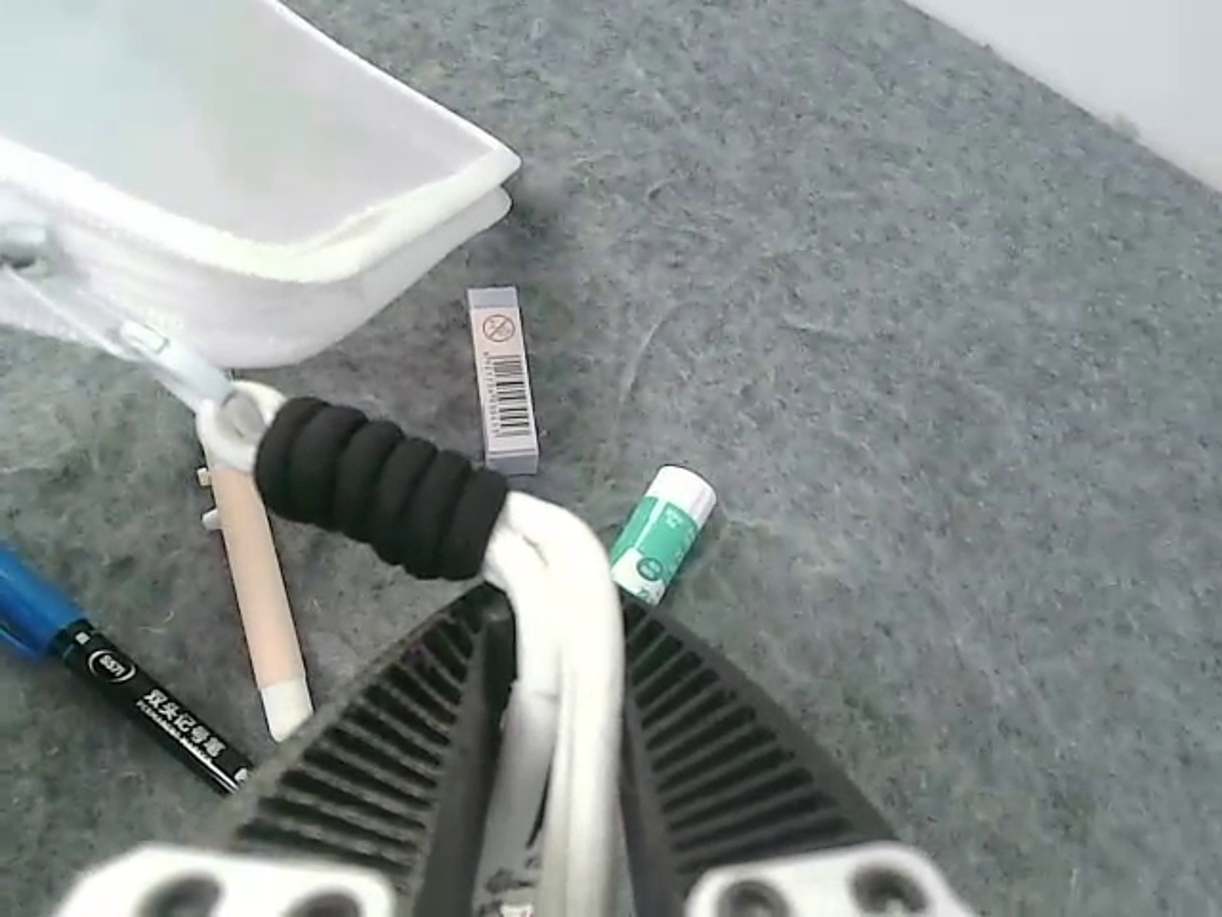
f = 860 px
Hey, how wide's the small barcoded stick near column 501, row 375, in cm?
Roughly 1.7cm
How far off is the small barcoded stick near column 501, row 375 from whoever took this picture, in cm?
Roughly 28.1cm
